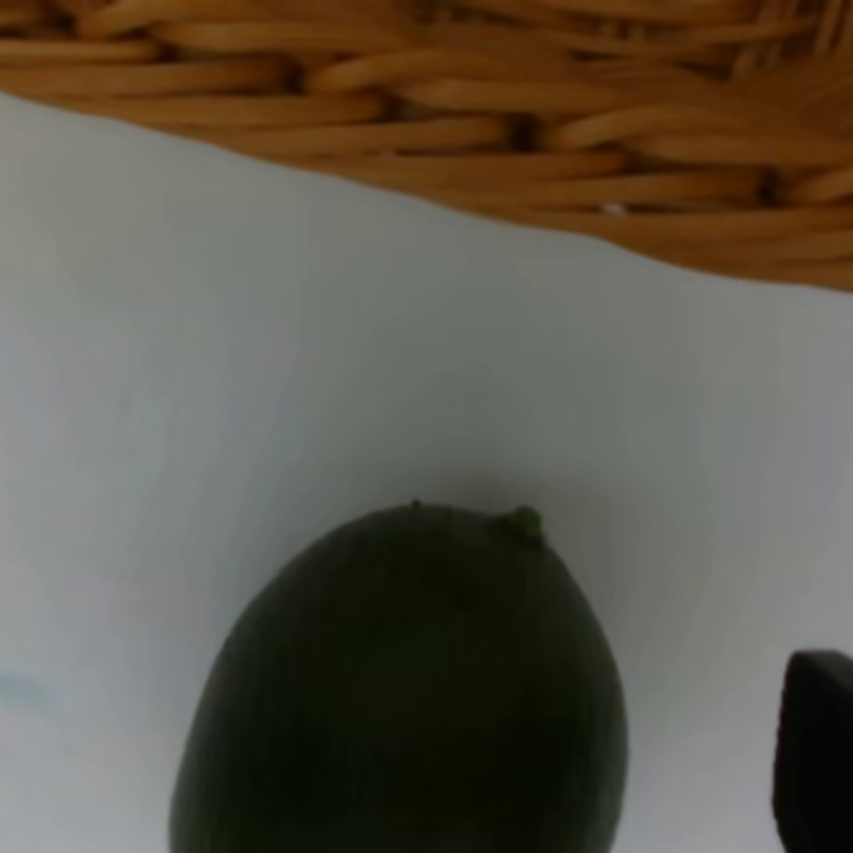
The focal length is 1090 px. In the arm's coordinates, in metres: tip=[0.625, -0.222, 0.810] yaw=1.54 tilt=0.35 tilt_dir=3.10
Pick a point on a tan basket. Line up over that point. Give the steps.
Tan basket: pixel (722, 135)
Where the gripper would land: (334, 570)
Gap right in the picture ≈ 0.056 m
Gap up in the picture ≈ 0.073 m
Picture right, in the arm's axes = (cos(yaw), sin(yaw)) = (cos(1.54), sin(1.54)) = (0.031, 1.000)
Picture up, in the arm's axes = (-sin(yaw), cos(yaw)) = (-1.000, 0.031)
Move = gap right × picture right + gap up × picture up = 0.056 × (0.031, 1.000) + 0.073 × (-1.000, 0.031) = (-0.071, 0.058) m
Target = tip + move = (0.625, -0.222) + (-0.071, 0.058) = (0.554, -0.164) m
Length of the move = √((-0.071)² + 0.058²) = 0.092 m
Lined up to begin with (within 0.02 m)? 0.092 ≥ 0.02, so no
